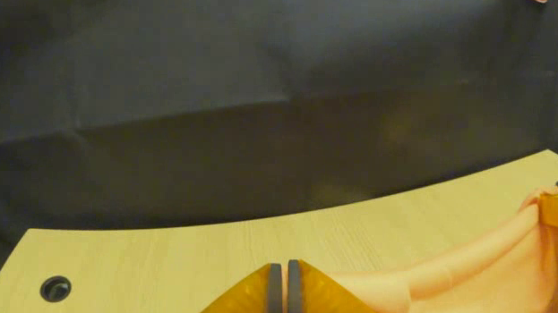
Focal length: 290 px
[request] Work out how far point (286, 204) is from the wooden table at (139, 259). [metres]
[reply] 0.237 metres.
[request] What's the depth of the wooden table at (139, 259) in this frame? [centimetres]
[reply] 33.7 centimetres.
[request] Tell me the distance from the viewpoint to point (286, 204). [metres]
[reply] 0.430 metres.
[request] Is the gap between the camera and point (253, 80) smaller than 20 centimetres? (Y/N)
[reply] N.
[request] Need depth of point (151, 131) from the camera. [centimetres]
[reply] 35.8 centimetres.
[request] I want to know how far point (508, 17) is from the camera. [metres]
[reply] 0.334 metres.
